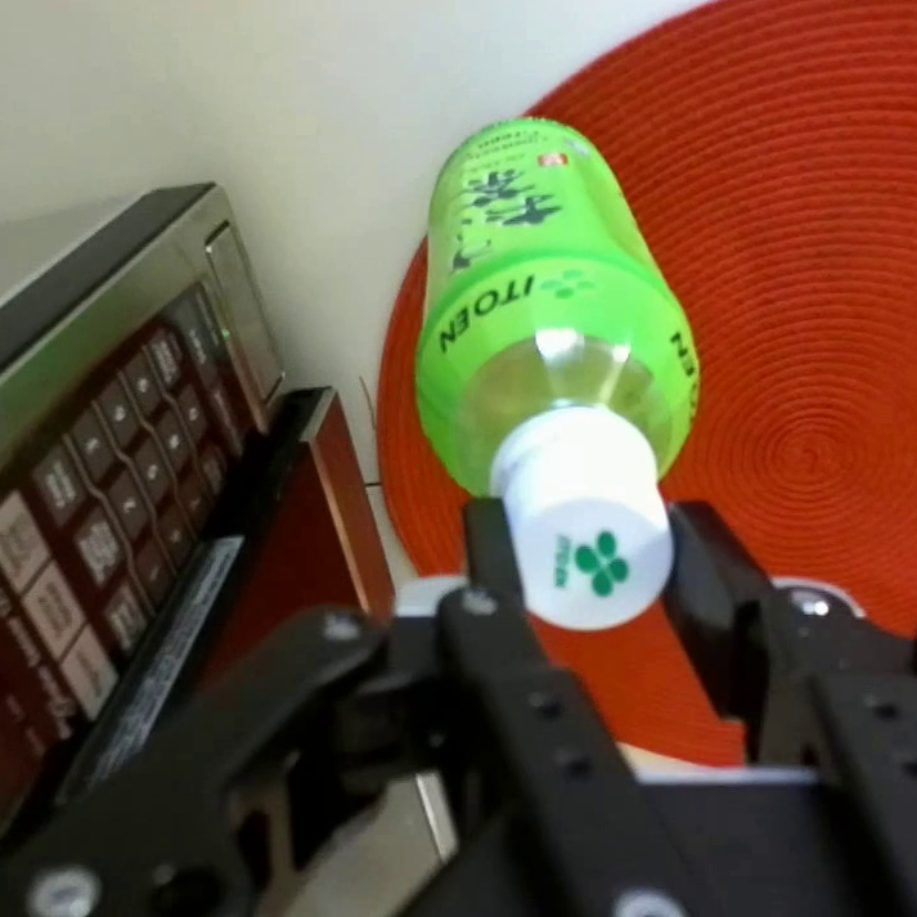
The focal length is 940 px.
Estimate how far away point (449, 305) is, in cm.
20.6
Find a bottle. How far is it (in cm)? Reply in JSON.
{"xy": [553, 359], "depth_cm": 18.6}
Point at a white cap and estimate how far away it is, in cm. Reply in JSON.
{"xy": [576, 471], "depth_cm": 16.3}
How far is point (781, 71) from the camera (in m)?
0.317
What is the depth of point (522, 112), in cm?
33.6
